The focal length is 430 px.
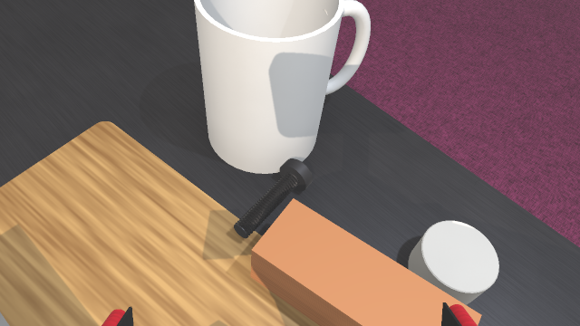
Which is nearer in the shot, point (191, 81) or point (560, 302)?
point (560, 302)

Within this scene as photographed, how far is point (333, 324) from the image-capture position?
0.229 m

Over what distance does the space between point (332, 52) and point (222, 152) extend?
0.107 m

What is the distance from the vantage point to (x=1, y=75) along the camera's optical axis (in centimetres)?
33.8

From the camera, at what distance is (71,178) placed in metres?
0.287

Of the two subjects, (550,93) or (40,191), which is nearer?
(40,191)

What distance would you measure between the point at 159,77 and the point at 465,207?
0.848 ft

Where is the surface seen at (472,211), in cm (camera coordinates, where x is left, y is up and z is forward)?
(-12.8, -3.4, 29.9)

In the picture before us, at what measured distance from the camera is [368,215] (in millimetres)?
290

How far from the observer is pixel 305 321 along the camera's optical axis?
244 mm

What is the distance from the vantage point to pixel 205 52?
24.0 cm

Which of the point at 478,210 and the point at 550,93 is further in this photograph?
the point at 550,93

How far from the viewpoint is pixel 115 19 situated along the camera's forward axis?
0.392 meters

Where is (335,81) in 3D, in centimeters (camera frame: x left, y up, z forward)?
(-3.4, 6.1, 31.9)

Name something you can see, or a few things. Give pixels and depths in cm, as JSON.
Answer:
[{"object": "block", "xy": [342, 275], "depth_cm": 22.2}, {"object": "cylinder", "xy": [456, 260], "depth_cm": 24.6}, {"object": "bolt", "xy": [289, 181], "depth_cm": 28.1}, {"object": "mug", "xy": [271, 74], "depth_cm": 22.9}]

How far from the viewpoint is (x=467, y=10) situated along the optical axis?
6.252 ft

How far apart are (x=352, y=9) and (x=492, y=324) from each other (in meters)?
0.209

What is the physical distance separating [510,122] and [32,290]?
158.0 centimetres
